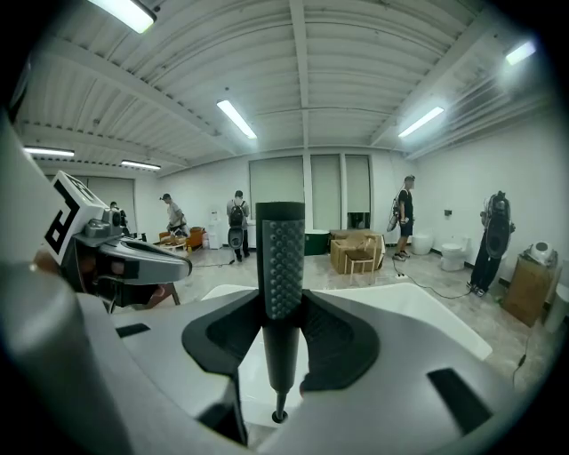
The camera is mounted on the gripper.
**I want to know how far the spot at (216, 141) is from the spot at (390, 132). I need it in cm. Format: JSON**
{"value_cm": 397.6}

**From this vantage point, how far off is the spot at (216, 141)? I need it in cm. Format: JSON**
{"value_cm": 252.9}

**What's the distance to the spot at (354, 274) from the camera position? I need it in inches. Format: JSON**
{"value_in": 80.6}

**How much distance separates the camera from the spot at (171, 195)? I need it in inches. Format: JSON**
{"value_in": 159.0}

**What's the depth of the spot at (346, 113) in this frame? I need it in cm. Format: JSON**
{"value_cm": 199.2}

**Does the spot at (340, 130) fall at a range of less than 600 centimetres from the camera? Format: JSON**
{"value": true}

